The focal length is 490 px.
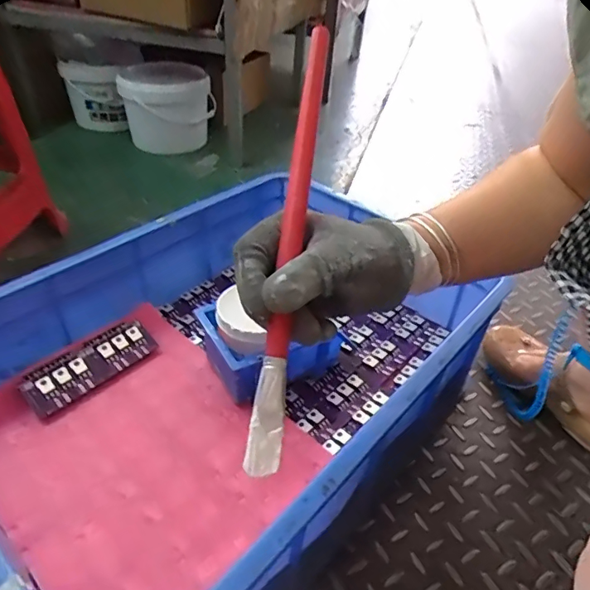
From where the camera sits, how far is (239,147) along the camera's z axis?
49.78 inches

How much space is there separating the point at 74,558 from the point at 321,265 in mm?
375

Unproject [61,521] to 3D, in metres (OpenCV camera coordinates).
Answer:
(-0.222, 0.215, 0.462)

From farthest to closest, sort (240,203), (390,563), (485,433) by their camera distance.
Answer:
(240,203)
(485,433)
(390,563)

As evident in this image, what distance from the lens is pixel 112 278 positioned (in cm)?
63.8

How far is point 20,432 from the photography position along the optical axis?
1.733ft

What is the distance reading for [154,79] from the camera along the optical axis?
3.835 ft

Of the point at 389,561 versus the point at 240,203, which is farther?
the point at 240,203

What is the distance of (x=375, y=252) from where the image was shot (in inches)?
11.72

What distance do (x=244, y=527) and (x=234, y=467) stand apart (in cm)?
6.3

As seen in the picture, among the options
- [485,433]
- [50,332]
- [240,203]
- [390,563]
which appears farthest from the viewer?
[240,203]

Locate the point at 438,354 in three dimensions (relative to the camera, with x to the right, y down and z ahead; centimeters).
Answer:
(14.6, 6.0, 49.5)

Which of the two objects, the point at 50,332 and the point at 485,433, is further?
the point at 485,433

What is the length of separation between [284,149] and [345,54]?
0.66 meters

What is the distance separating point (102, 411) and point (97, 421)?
1.4 cm

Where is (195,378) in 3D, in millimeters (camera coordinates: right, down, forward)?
(-126, 105, 612)

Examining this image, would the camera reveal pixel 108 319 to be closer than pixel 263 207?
Yes

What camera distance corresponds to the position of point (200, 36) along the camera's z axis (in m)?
1.05

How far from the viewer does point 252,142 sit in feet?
4.19

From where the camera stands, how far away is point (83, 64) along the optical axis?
1125 millimetres

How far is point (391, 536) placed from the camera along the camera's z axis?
55.0cm

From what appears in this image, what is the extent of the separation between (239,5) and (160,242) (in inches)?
21.53

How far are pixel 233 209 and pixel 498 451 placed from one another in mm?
506
